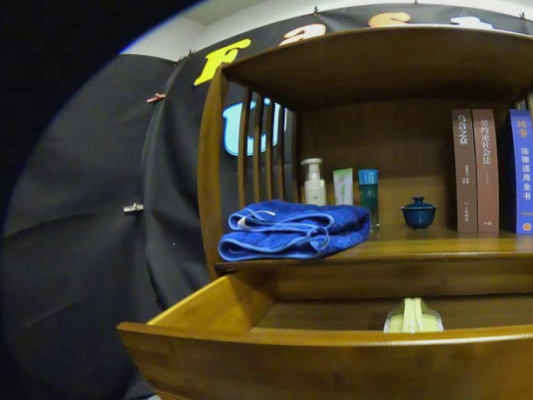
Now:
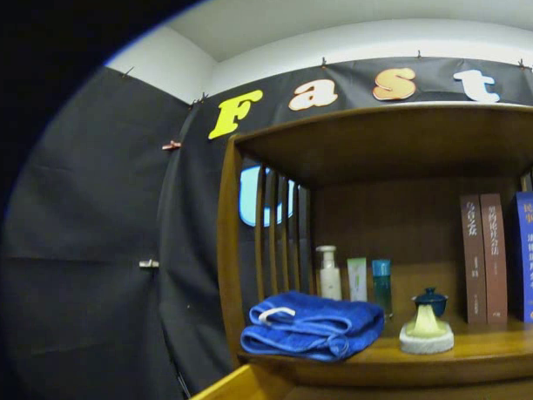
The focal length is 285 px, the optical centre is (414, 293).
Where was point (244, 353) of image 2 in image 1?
[221, 262]
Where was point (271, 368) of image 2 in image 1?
[251, 281]
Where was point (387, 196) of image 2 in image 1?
[376, 114]
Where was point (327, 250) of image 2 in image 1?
[313, 162]
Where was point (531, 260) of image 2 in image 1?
[525, 171]
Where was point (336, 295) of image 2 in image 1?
[321, 203]
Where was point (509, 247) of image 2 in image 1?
[502, 161]
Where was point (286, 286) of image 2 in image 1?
[269, 200]
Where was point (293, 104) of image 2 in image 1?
[282, 43]
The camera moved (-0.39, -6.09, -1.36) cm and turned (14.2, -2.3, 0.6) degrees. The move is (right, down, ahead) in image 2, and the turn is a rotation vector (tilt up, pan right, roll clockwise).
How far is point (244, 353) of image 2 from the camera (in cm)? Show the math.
In image 1: (221, 262)
Lens distortion: too large to triangulate
Depth by eye ≈ 34.5 cm
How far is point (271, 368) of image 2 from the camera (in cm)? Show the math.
In image 1: (251, 281)
Lens distortion: too large to triangulate
Depth by eye ≈ 40.1 cm
